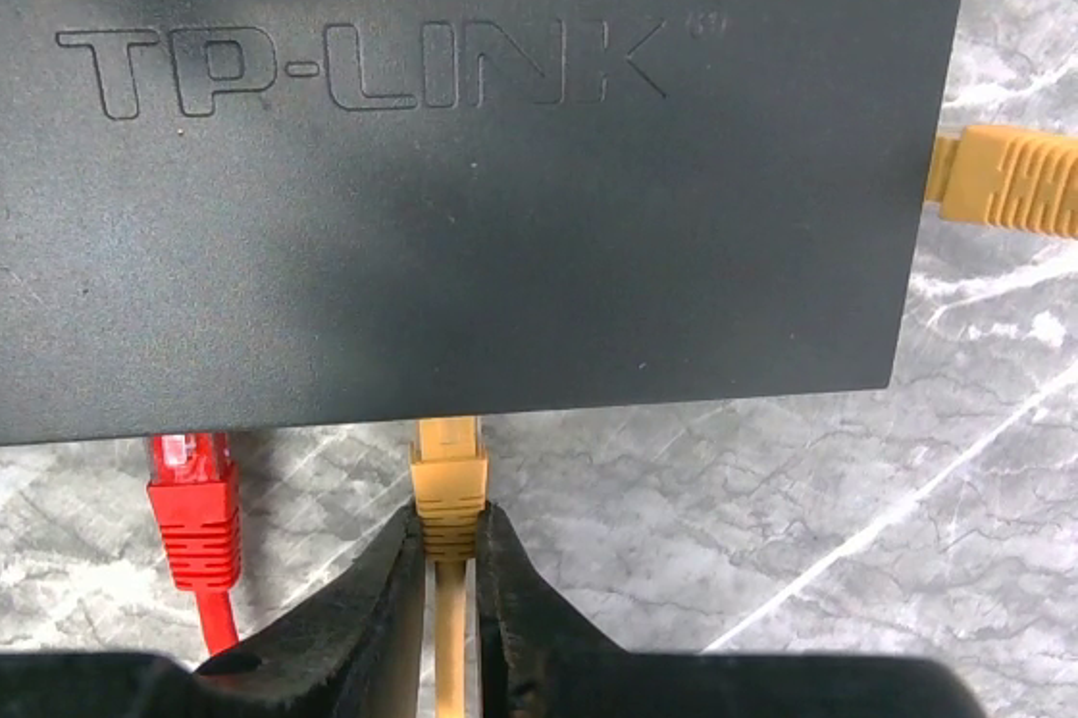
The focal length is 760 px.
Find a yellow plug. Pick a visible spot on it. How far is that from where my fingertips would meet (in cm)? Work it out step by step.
Where the fingertips would meet: at (449, 523), depth ≈ 14.9 cm
Yellow plug: at (1003, 174), depth ≈ 10.3 cm
Forward = object depth - fingertip depth = 10.3 - 14.9 = -4.6 cm
Right of the fingertips ≈ 7.8 cm
Down from the fingertips ≈ -5.3 cm
Distance = √(forward² + right² + down²) = √((-4.6)² + 7.8² + (-5.3)²) = 10.5 cm
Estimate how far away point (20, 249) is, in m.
0.100
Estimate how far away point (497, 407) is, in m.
0.117
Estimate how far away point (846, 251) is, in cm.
11.2
